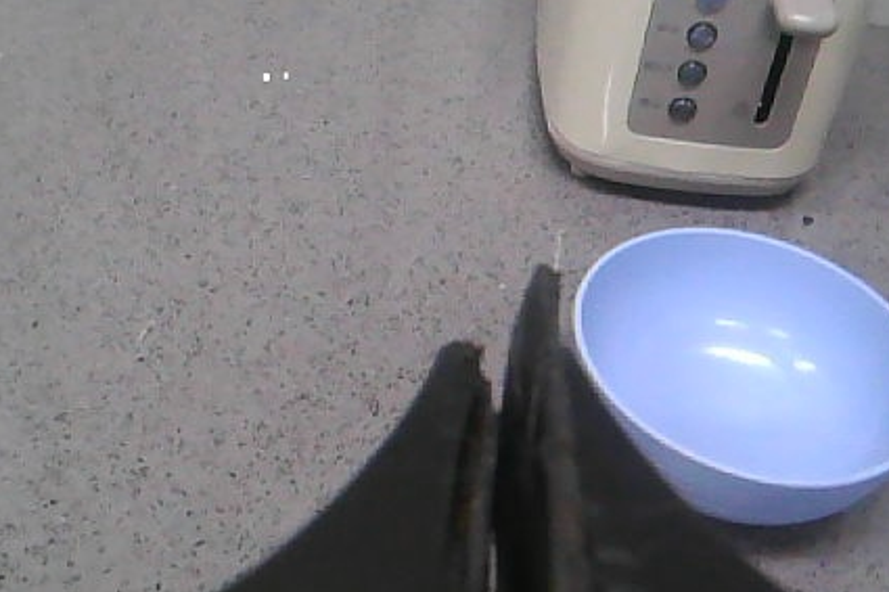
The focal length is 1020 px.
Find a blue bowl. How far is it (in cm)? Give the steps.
Position in the image: (762, 377)
Edge pixels: (641, 236), (866, 492)
Apparent span = √((866 - 641)² + (492 - 236)²) = 341 px
Actual span ≈ 13.4 cm
Distance from the camera = focal length × actual span / apparent span = 1020 × 13.4 / 341 = 40.1 cm
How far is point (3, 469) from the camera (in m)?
0.365
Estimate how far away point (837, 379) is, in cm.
42.0
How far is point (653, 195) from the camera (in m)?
0.550
